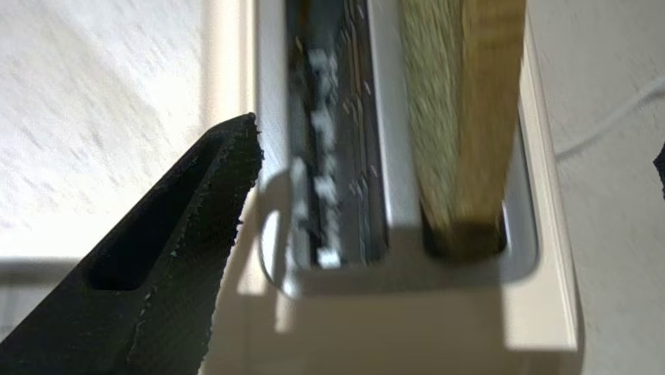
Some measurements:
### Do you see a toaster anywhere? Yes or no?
yes

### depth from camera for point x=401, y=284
181 millimeters

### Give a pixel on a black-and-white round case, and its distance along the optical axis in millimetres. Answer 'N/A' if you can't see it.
N/A

